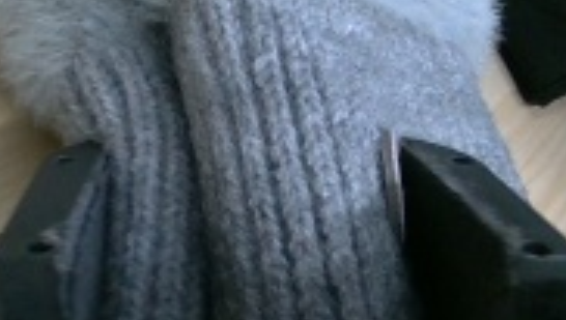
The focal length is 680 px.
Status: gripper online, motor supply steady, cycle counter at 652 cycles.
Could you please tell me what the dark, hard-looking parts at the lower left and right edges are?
They appear to be the jaws of the gripper.
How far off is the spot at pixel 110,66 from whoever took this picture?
~0.097 meters
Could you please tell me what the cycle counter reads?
The cycle counter reads 652 cycles.
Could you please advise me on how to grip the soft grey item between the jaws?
Please close the jaws gently around a thick fold and lift slowly, so that the fabric isn't snagged or stretched.
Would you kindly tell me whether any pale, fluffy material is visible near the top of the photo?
Yes, there is pale, fluffy material near the top.
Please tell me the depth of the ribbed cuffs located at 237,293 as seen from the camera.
~0.085 meters
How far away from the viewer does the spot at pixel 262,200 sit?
~0.087 meters
